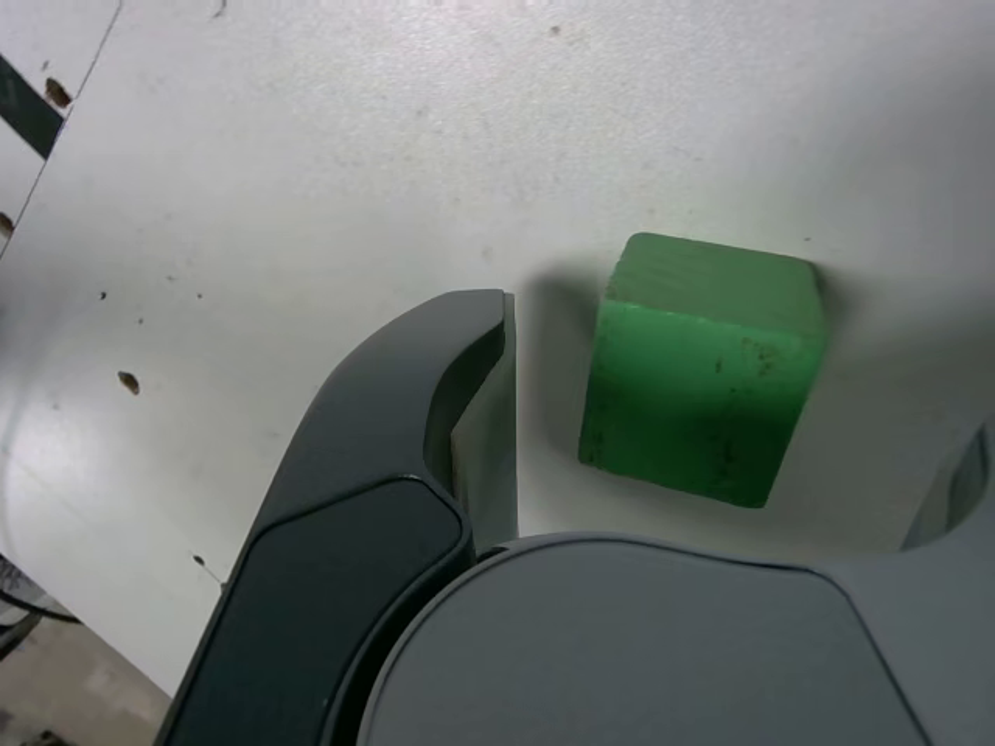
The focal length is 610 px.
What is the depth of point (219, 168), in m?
0.17
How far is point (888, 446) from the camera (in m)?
0.14
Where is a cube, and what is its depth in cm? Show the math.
Location: (703, 367)
Opposite edges: (594, 337), (809, 393)
Apparent size = √((809 - 594)² + (393 - 337)²) = 222 px
Real size ≈ 3.6 cm
Depth = focal length × real size / apparent size = 610 × 3.6 / 222 = 9.9 cm
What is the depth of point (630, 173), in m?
0.13
